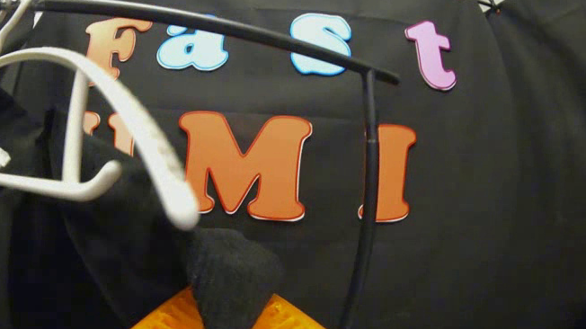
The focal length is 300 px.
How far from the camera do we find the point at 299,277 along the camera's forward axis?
2.442ft

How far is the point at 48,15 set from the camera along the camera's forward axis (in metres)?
0.74

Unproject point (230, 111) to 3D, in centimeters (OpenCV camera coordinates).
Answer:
(-17.1, -16.6, 77.2)

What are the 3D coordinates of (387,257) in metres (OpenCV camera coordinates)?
(0.285, 0.299, 0.761)

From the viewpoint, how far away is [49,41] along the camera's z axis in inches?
28.86

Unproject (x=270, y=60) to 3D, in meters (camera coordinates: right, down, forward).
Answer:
(-0.053, -0.342, 0.790)

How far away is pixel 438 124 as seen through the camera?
77.2 cm

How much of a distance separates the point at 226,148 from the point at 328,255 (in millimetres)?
435

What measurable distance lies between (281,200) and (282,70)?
1.349 ft

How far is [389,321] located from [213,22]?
962mm

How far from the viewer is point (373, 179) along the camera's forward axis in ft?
1.02

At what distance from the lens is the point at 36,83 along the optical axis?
2.367 feet

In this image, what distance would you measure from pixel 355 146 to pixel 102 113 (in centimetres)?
77.4

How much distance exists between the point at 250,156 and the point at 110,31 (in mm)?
735

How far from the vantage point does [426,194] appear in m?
0.77

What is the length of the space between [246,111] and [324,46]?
31.9cm

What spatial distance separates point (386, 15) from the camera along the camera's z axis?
802 mm

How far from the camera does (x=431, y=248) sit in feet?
2.51
